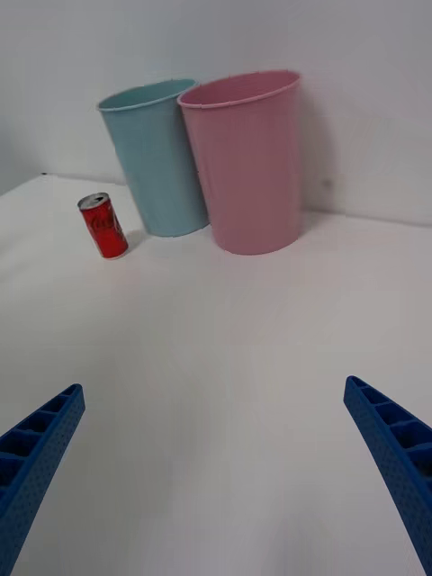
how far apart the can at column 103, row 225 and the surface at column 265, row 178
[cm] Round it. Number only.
27
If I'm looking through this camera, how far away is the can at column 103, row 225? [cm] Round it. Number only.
57
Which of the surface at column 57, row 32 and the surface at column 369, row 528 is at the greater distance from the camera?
surface at column 57, row 32
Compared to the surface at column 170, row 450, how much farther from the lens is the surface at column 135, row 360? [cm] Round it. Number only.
9
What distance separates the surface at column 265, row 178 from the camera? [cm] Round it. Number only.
48
